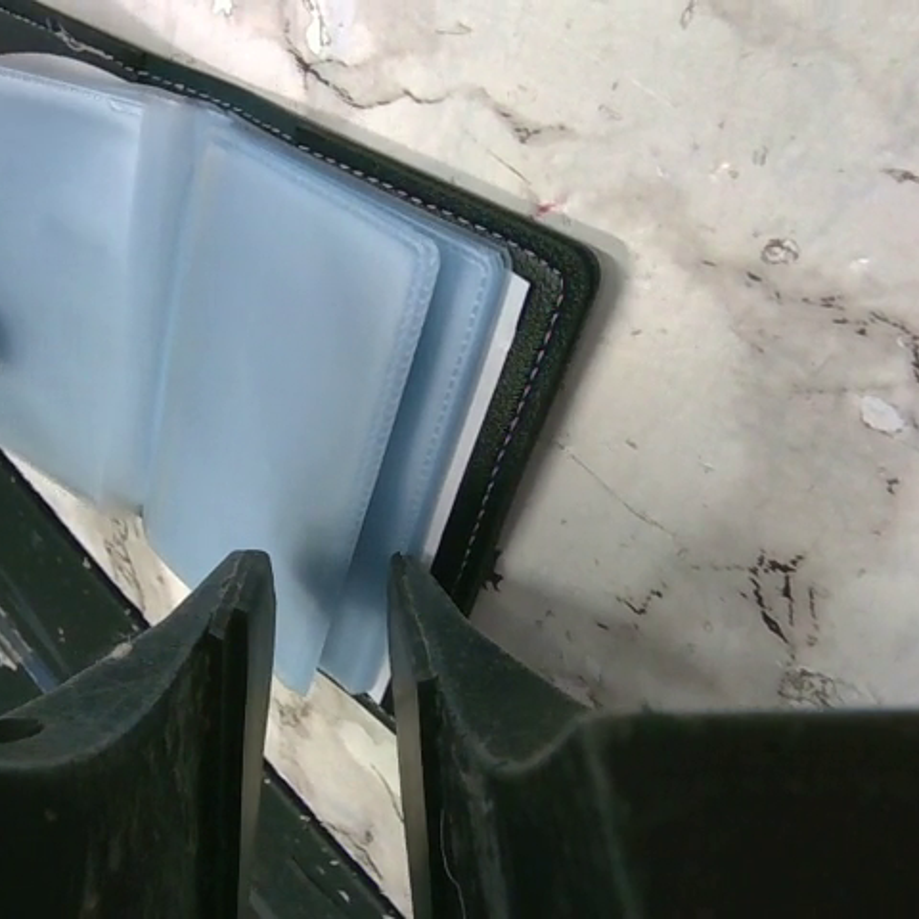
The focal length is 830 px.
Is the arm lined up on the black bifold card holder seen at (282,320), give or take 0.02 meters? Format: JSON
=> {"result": false}
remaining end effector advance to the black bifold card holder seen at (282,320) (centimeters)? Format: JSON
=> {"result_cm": 3.0}
